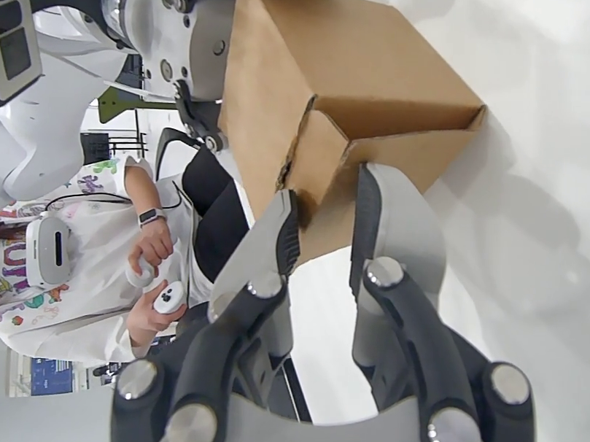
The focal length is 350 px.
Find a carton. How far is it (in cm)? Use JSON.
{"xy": [348, 62], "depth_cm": 12.5}
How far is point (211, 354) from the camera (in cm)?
6.9
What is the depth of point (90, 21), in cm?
19.6
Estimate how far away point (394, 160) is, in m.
0.131
